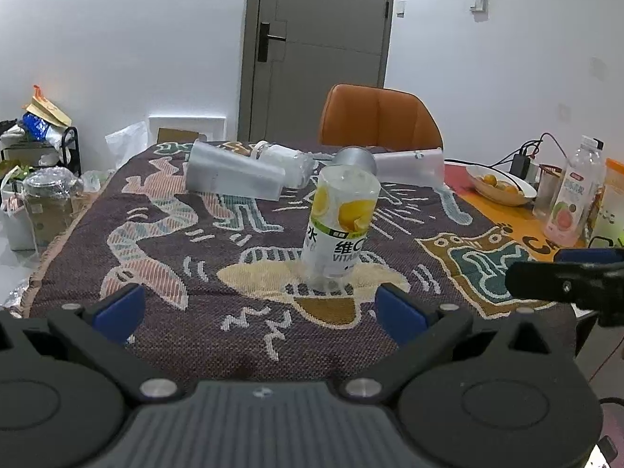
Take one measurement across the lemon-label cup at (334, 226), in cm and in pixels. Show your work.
True span ≈ 5.9 cm
Edges: (308, 220), (366, 235)
Span in pixels = √((366 - 308)² + (235 - 220)²) = 60 px
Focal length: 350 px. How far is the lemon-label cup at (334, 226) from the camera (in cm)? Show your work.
Distance from the camera = focal length · true span / span in pixels = 350 · 5.9 / 60 = 34.4 cm
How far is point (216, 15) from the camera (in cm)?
173.1
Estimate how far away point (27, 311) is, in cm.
29.3
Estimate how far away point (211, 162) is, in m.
0.52
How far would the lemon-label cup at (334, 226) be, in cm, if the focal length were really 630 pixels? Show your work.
Distance from the camera = focal length · true span / span in pixels = 630 · 5.9 / 60 = 62.0 cm
